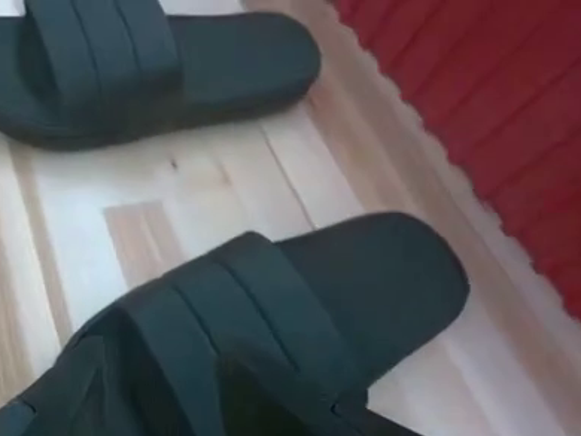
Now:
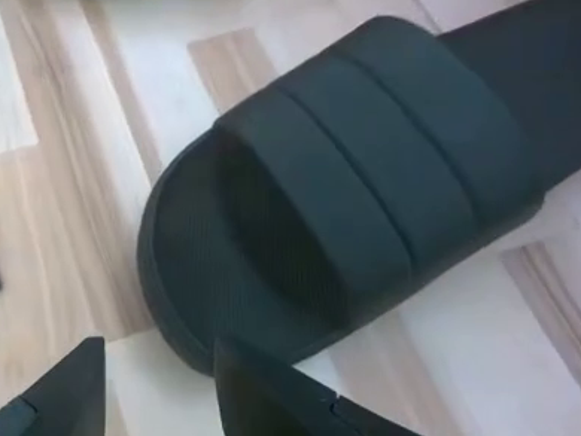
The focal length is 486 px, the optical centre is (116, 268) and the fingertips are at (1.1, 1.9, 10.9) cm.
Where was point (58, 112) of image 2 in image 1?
out of view
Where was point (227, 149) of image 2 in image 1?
[125, 330]
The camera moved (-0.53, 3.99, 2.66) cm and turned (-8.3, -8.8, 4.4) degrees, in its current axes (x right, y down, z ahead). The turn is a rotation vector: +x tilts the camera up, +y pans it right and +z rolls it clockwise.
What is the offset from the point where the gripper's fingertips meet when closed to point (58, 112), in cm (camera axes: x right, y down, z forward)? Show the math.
Match in image 1: out of view, so can't triangulate
Depth ≈ 23.4 cm
Right of the camera = (x − centre x) × depth / focal length = (58 − 116) × 23.4 / 486 = -2.8 cm
Down from the camera = (y − centre y) × depth / focal length = (112 − 268) × 23.4 / 486 = -7.5 cm
From the fingertips = (right, down, depth) − fingertips = (-2.8, -7.5, 23.4) − (1.1, 1.9, 10.9) = (-3.9, -9.4, 12.5) cm
Would closing now pinch that exact spot? no
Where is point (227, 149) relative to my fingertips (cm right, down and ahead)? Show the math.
Match in image 1: (125, 330)
Lens distortion: small
Without the rotation = (125, 330) rotated by (8.3, 8.8, -4.4) degrees = (202, 256)
Parallax in y = 256 − 149 = 107 px
Pixels from centre = 256 − 268 = -12 px
Depth = (focal length × move down − pixels from centre × move ahead) / parallax = (486 × 3.99 − (-12) × 2.66) / 107 = (1939.14 − (-31.92)) / 107 = 1971.06 / 107 = 18.4 cm
Right of the camera = (x − centre x) × depth / focal length = (227 − 116) × 18.4 / 486 = 4.2 cm
Down from the camera = (y − centre y) × depth / focal length = (149 − 268) × 18.4 / 486 = -4.5 cm
From the fingertips = (right, down, depth) − fingertips = (4.2, -4.5, 18.4) − (1.1, 1.9, 10.9) = (3.1, -6.4, 7.5) cm
Would closing now pinch that exact spot? no
